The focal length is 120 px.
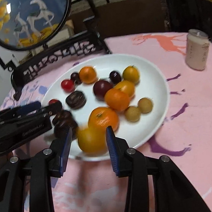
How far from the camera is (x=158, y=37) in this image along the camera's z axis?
0.36 metres

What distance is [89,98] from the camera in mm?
244

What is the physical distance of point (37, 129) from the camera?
0.11 meters

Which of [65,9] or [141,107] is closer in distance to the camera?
[141,107]

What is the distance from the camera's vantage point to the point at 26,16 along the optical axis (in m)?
0.21

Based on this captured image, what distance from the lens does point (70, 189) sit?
13.9 centimetres

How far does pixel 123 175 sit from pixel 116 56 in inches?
10.60

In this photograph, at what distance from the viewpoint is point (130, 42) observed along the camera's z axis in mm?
374

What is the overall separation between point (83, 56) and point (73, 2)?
2.868ft

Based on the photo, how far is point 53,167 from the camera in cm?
6.2

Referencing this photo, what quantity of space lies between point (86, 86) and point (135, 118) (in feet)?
0.49

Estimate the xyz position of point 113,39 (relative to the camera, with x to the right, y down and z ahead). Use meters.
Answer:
(0.041, -0.273, 0.426)

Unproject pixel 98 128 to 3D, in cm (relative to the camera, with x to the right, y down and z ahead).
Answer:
(-1.0, 3.1, 16.0)

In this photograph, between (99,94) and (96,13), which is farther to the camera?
(96,13)

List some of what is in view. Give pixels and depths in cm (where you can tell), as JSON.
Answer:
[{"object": "tomato", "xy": [53, 101]}, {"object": "blurred orange fruit", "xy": [92, 139], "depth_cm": 14.3}]

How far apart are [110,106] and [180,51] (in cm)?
30.4

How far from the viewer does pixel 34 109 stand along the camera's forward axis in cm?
19.5
